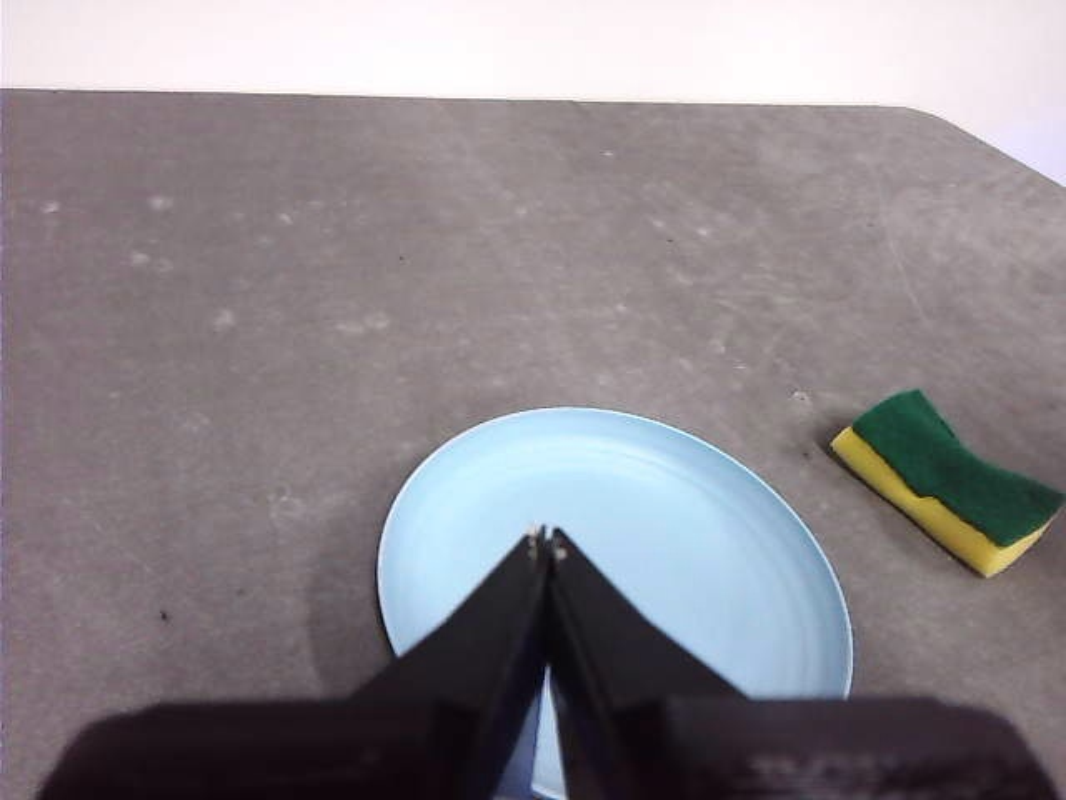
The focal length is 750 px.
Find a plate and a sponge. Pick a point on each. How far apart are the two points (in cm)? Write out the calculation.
Plate: pixel (675, 520), depth ≈ 37.8 cm
Sponge: pixel (986, 512), depth ≈ 38.9 cm
Gap in the image plane ≈ 16.1 cm
Depth gap = 38.9 - 37.8 = 1.1 cm
Distance = sqrt(gap in the image plane^2 + depth gap^2) = sqrt(16.1^2 + 1.1^2) = 16.1 cm
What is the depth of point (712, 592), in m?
0.35
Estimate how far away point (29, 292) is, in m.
0.43
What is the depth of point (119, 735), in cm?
5.4
